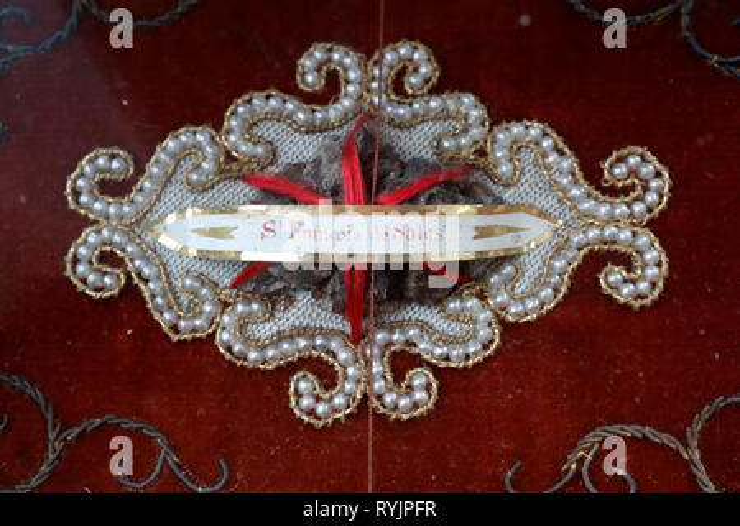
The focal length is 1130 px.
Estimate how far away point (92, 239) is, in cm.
15.6
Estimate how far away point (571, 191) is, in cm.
15.5
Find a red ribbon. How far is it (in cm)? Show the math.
Position in the image: (349, 199)
Opposite edges: (231, 288), (467, 166)
Apparent size = √((467 − 231)² + (288 − 166)²) = 266 px
Physical size ≈ 3.5 cm
Depth = focal length × physical size / apparent size = 1130 × 3.5 / 266 = 14.9 cm
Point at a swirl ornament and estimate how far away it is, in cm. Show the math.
Position in the image: (397, 327)
Opposite edges: (71, 249), (663, 209)
Apparent size = √((663 − 71)² + (249 − 209)²) = 593 px
Physical size ≈ 8.2 cm
Depth = focal length × physical size / apparent size = 1130 × 8.2 / 593 = 15.6 cm
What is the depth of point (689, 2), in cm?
15.6
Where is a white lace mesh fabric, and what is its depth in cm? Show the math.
Position in the image: (306, 153)
Opposite edges: (142, 235), (569, 209)
Apparent size = √((569 − 142)² + (235 − 209)²) = 428 px
Physical size ≈ 5.9 cm
Depth = focal length × physical size / apparent size = 1130 × 5.9 / 428 = 15.6 cm
